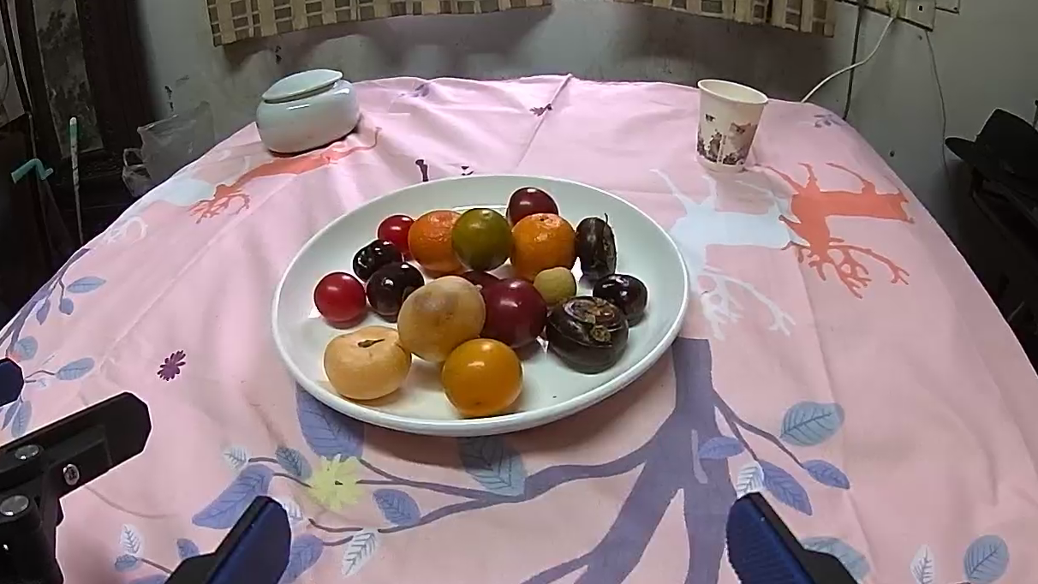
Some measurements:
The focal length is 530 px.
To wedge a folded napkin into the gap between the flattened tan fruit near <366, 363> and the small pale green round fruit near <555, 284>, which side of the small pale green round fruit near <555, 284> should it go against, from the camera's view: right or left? left
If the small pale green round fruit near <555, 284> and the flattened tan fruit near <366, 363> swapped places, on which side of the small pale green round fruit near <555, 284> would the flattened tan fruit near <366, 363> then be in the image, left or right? right
